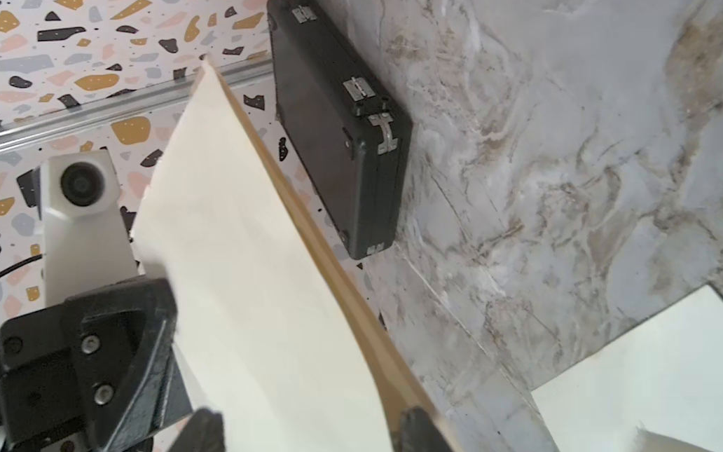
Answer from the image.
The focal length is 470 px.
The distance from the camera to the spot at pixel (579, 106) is 287 millimeters.
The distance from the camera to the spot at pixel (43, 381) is 199 millimeters.
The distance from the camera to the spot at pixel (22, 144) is 730 millimeters.
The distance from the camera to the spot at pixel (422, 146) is 479 millimeters.
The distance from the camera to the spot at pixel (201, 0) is 609 millimeters.
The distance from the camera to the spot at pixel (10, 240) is 725 millimeters.
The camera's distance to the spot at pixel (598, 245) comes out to 314 millimeters.
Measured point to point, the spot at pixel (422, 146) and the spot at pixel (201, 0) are 381 millimeters apart.
